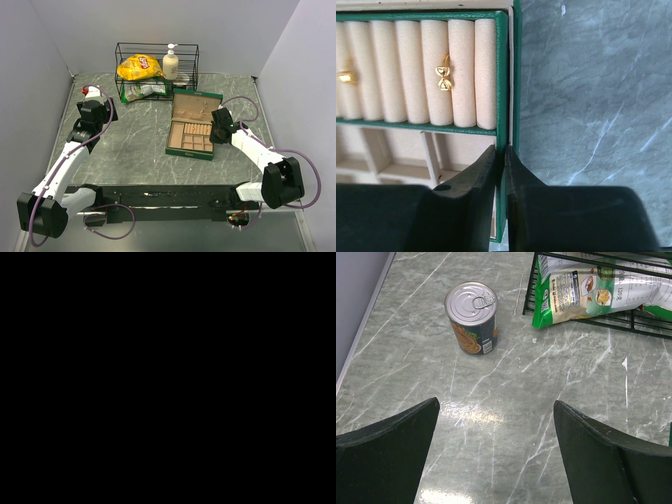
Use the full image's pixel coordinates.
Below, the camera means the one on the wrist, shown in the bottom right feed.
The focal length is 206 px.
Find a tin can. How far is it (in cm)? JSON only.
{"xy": [471, 317], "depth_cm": 28.2}
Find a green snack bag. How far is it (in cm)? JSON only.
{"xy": [588, 291], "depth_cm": 31.7}
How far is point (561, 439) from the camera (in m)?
0.128
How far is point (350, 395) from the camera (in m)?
0.353
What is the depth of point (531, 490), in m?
0.319
